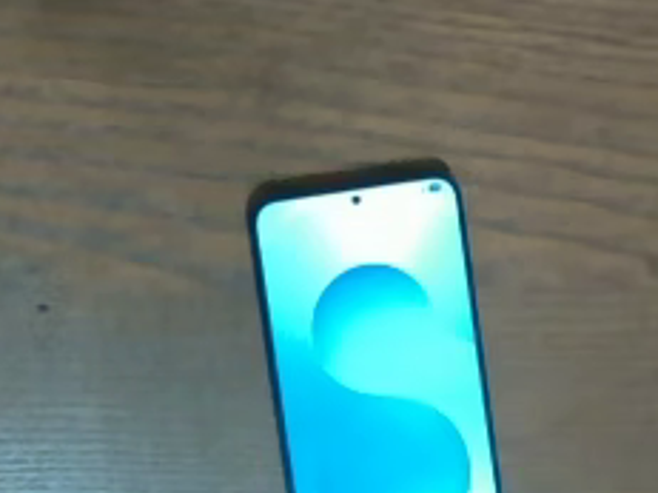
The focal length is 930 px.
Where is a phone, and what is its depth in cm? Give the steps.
Position in the image: (374, 346)
Edges: (277, 415), (486, 385)
Size in the image = √((486 − 277)² + (415 − 385)²) = 211 px
True size ≈ 7.4 cm
Depth = focal length × true size / size in the image = 930 × 7.4 / 211 = 32.6 cm
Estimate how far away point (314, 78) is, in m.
0.326
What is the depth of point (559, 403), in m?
0.340
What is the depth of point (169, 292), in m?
0.318
